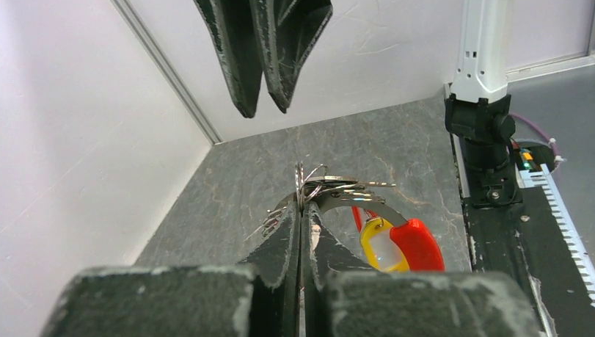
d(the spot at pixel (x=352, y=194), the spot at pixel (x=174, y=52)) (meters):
0.919
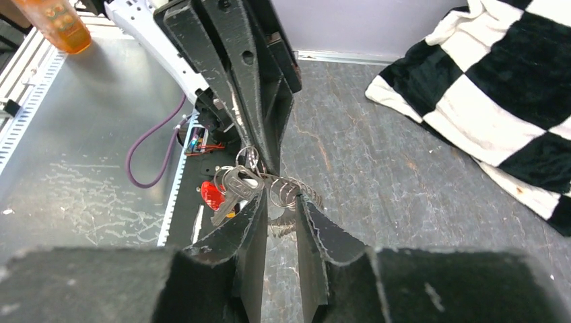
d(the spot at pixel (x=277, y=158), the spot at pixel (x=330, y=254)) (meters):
0.140
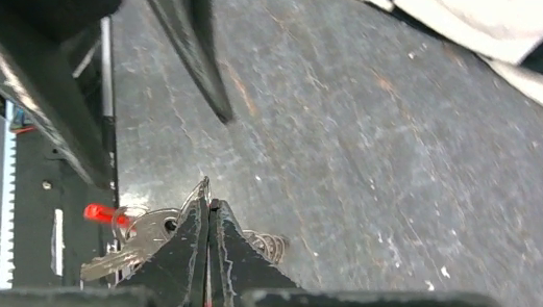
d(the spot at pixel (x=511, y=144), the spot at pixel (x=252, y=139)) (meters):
0.308
